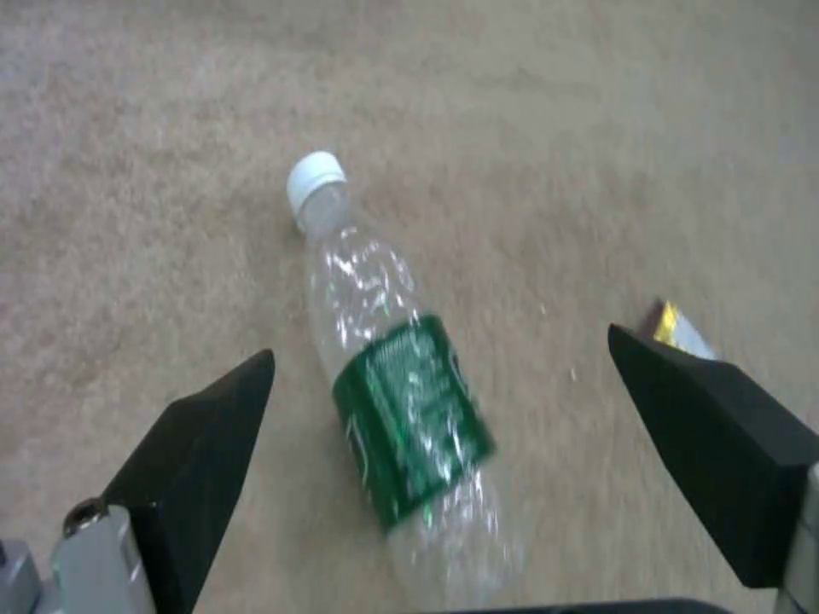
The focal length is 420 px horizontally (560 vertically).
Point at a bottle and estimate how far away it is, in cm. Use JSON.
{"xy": [422, 444], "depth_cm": 16.5}
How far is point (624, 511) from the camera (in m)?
0.252
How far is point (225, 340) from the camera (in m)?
0.207
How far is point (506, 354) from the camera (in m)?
0.263
